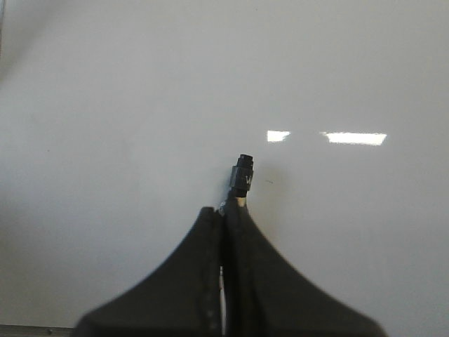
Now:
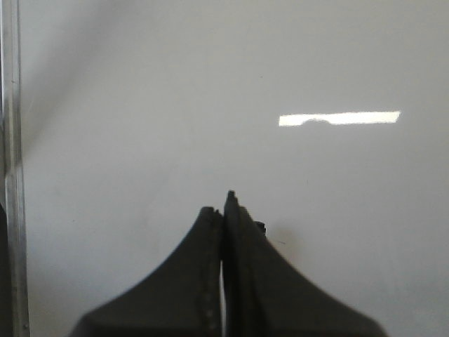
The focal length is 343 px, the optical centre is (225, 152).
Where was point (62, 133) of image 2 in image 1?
[44, 58]
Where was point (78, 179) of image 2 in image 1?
[56, 107]
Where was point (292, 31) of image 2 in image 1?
out of view
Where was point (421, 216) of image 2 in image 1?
[416, 158]
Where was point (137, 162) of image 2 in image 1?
[121, 92]
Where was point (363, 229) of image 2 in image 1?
[355, 170]
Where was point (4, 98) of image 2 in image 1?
out of view
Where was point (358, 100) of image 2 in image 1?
[355, 38]
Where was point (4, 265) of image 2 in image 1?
out of view
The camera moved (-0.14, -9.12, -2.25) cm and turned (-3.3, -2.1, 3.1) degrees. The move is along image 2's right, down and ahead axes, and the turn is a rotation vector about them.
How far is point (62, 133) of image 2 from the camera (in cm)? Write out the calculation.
Same point in image 1: (44, 58)
Lens distortion: small
Without the rotation = (44, 58) rotated by (3.3, 2.1, -3.1) degrees = (52, 48)
Parallax in y = 48 − 133 = -85 px
Pixels from centre = 48 − 152 = -104 px
Depth = (focal length × move down − pixels from centre × move ahead) ÷ parallax = (343 × (-9.12) − (-104) × (-2.25)) ÷ (-85) = (-3128.16 − 234) ÷ (-85) = -3362.16 ÷ (-85) = 39.6 cm
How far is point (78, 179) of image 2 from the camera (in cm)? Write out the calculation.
Same point in image 1: (56, 107)
Lens distortion: small
Without the rotation = (56, 107) rotated by (3.3, 2.1, -3.1) degrees = (67, 97)
Parallax in y = 97 − 179 = -82 px
Pixels from centre = 97 − 152 = -55 px
Depth = (focal length × move down − pixels from centre × move ahead) ÷ parallax = (343 × (-9.12) − (-55) × (-2.25)) ÷ (-82) = (-3128.16 − 123.75) ÷ (-82) = -3251.91 ÷ (-82) = 39.7 cm
